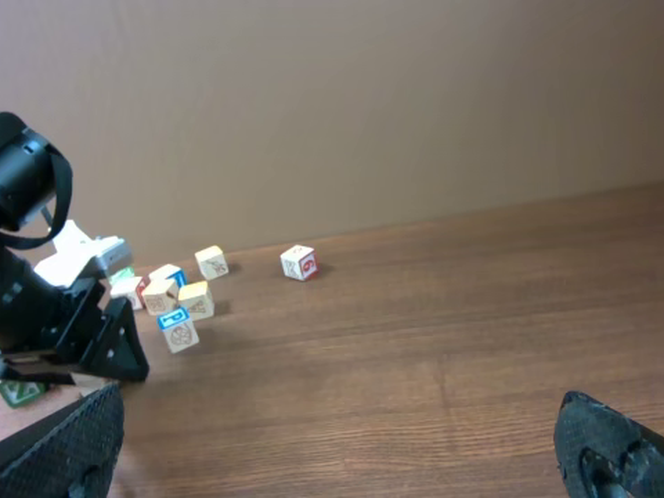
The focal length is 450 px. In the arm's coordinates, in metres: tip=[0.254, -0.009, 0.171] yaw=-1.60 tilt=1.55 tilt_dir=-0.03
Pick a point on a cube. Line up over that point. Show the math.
Cube: pixel (299, 257)
Spot straight below the gripper: below the image
Gap right in the image ≈ -0.074 m
Gap up in the image ≈ 0.394 m
Image right, in the arm's axes = (cos(yaw), sin(yaw)) = (cos(-1.60), sin(-1.60)) = (-0.029, -1.000)
Image up, in the arm's axes = (-sin(yaw), cos(yaw)) = (1.000, -0.029)
Move = gap right × image right + gap up × image up = -0.074 × (-0.029, -1.000) + 0.394 × (1.000, -0.029) = (0.396, 0.063) m
New position = tip + move = (0.254, -0.009) + (0.396, 0.063) = (0.650, 0.054) m
Length of the move = √(0.396² + 0.063²) = 0.401 m
Lined up to begin with (within 0.02 m)? 0.401 ≥ 0.02, so no
